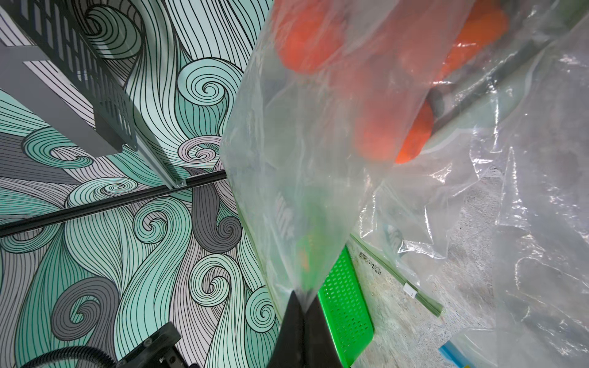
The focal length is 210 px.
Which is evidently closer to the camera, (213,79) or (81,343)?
(213,79)

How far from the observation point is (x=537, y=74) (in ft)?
0.436

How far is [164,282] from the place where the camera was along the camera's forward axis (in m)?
0.678

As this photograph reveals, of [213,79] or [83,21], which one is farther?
[213,79]

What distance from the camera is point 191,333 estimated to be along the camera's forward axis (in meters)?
0.661

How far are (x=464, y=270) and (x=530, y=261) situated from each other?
0.188ft

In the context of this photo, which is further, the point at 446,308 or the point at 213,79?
the point at 213,79

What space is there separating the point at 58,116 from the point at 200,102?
0.899ft

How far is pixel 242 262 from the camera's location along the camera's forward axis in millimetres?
774

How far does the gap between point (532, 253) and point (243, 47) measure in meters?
0.510

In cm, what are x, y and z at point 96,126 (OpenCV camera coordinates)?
(-28.9, -7.5, 29.4)

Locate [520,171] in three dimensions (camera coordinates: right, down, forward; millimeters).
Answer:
(164, -7, 152)

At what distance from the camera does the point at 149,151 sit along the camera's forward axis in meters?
0.537

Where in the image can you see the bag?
(302,191)

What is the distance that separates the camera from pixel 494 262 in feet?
0.600

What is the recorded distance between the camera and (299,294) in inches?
3.47

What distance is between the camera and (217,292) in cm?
71.8

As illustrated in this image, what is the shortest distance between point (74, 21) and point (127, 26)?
0.072 meters
